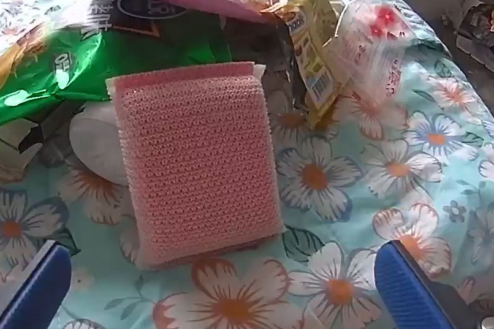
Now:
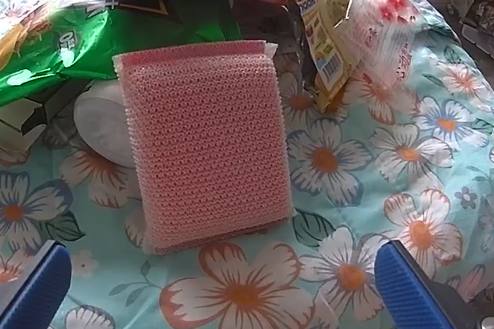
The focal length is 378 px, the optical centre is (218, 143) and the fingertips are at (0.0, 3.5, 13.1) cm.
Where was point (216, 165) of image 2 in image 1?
[206, 185]
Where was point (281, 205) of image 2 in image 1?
[271, 222]
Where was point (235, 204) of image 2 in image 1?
[225, 222]
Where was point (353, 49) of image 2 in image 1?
[342, 67]
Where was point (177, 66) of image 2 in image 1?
[168, 89]
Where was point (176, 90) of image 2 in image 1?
[167, 113]
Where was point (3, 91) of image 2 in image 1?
[0, 111]
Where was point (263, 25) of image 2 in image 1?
[255, 43]
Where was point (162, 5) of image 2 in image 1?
[154, 27]
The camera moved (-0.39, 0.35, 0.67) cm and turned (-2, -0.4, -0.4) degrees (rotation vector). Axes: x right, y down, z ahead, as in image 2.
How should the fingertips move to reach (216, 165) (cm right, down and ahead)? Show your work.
Same point in image 1: (206, 185)
Lens distortion: small
Corrected for the turn = (206, 185) rotated by (2, 0.4, 0.4) degrees = (208, 172)
Shift in x = 208 - 216 = -8 px, too small to triangulate
Estimated depth ≈ 19.1 cm
Right of the camera = (x - centre x) × depth / focal length = (216 - 218) × 19.1 / 378 = -0.1 cm
Down from the camera = (y - centre y) × depth / focal length = (165 - 143) × 19.1 / 378 = 1.1 cm
Offset = (right, down, depth) - fingertips = (-0.1, 1.1, 19.1) - (0.0, 3.5, 13.1) = (-0.1, -2.4, 6.0) cm
Would closing now pinch that exact spot? no
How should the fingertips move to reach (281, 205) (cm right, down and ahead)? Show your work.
Same point in image 1: (271, 222)
Lens distortion: small
Corrected for the turn = (271, 222) rotated by (2, 0.4, 0.4) degrees = (273, 209)
Shift in x = 273 - 281 = -8 px, too small to triangulate
Estimated depth ≈ 20.8 cm
Right of the camera = (x - centre x) × depth / focal length = (281 - 218) × 20.8 / 378 = 3.5 cm
Down from the camera = (y - centre y) × depth / focal length = (205 - 143) × 20.8 / 378 = 3.4 cm
Offset = (right, down, depth) - fingertips = (3.5, 3.4, 20.8) - (0.0, 3.5, 13.1) = (3.5, -0.1, 7.7) cm
Would closing now pinch that exact spot? no
